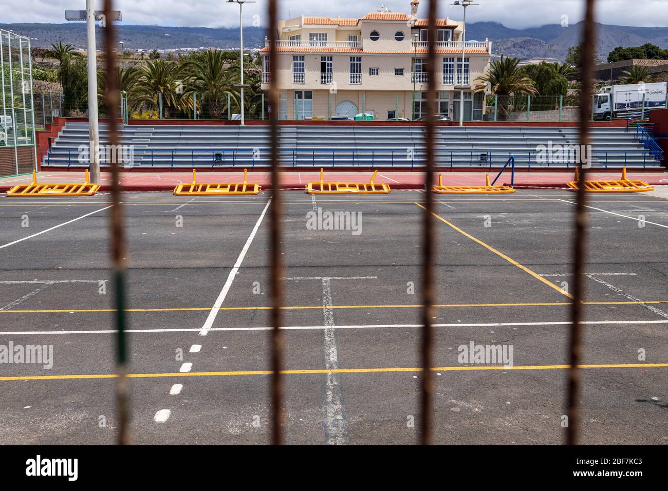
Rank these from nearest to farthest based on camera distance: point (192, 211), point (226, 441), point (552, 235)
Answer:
1. point (226, 441)
2. point (552, 235)
3. point (192, 211)

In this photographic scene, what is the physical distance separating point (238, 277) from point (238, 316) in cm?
268

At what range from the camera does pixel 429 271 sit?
75.7 inches

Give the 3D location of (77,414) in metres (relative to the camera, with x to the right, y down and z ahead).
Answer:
(-2.31, 1.52, 6.08)

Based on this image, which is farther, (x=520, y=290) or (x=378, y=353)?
(x=520, y=290)

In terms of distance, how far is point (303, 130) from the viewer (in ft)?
152

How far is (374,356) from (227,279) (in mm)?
4829

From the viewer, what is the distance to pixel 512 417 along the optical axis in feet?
19.6

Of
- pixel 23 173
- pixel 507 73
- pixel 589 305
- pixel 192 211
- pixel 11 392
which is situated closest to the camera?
pixel 11 392

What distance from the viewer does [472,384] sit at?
684 cm

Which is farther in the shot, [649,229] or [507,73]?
[507,73]

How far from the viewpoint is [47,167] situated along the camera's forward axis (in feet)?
125

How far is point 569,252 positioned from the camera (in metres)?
14.4

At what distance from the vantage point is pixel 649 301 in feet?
34.1

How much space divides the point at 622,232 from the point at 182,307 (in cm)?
1212

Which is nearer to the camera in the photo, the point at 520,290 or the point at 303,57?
the point at 520,290

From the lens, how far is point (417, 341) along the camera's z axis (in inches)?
325

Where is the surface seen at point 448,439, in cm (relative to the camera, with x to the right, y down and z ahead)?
(93, 159, 552)

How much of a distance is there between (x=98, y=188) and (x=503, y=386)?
24.9m

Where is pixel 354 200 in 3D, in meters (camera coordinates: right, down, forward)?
(0.79, -1.71, 25.66)

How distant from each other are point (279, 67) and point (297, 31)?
81.7 metres

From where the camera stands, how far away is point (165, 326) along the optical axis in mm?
9008

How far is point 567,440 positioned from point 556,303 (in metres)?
8.65
